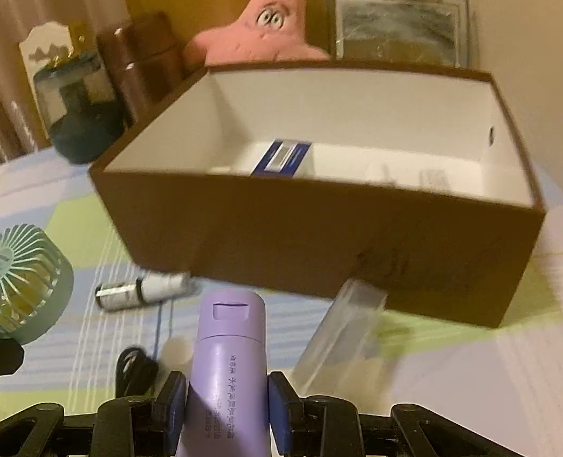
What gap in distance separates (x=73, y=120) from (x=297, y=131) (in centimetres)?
32.7

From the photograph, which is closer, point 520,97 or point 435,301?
point 435,301

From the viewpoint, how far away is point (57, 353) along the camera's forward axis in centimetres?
30.8

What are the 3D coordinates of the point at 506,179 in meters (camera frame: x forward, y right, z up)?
(0.310, 0.195, 0.048)

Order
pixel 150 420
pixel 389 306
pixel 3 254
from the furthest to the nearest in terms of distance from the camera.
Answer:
1. pixel 389 306
2. pixel 3 254
3. pixel 150 420

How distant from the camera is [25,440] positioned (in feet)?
0.22

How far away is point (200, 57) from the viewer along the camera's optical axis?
0.54 m

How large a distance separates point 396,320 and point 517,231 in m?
0.12

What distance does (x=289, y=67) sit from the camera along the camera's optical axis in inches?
17.52

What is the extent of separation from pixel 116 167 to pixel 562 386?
0.41 m

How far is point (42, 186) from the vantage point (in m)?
0.54

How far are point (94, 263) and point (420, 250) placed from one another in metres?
0.32

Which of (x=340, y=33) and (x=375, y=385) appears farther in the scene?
(x=340, y=33)

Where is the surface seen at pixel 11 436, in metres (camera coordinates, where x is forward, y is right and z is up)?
(0.063, -0.057, -0.043)

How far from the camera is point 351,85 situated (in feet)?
1.44

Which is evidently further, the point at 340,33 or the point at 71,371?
the point at 340,33

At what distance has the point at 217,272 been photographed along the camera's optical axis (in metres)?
0.34

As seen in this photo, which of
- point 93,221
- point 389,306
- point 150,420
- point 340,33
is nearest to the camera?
point 150,420

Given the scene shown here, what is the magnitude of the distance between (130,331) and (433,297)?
0.25m

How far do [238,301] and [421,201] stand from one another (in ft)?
0.45

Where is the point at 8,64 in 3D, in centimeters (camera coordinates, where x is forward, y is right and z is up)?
(119.7, -99.9, 67.9)

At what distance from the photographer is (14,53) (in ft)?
3.90

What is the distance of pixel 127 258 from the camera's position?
1.294 feet
